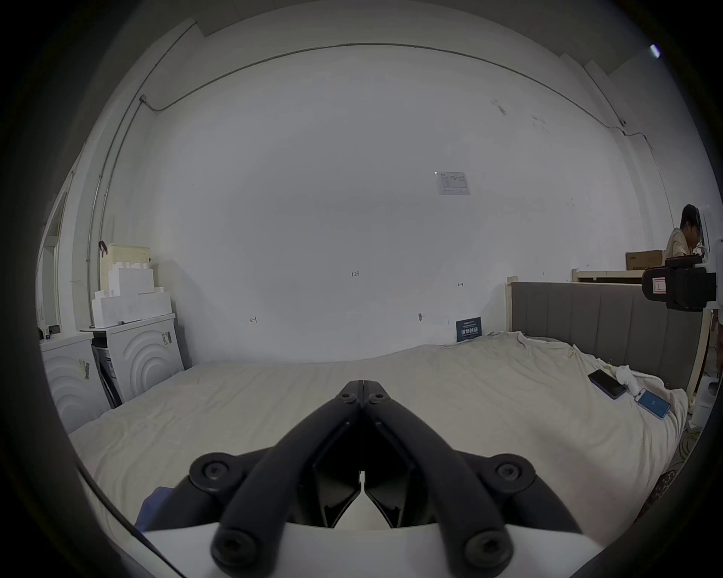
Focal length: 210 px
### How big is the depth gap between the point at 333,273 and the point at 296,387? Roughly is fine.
0.36 metres.

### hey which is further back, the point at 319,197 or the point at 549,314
The point at 319,197.

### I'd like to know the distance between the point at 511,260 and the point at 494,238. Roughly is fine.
0.20 metres.

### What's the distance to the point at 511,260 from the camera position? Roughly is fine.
1.19 metres.

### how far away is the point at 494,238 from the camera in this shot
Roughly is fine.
1.19 metres.

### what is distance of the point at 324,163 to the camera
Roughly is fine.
1.15 metres.

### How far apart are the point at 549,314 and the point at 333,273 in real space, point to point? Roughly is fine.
1.16 metres.

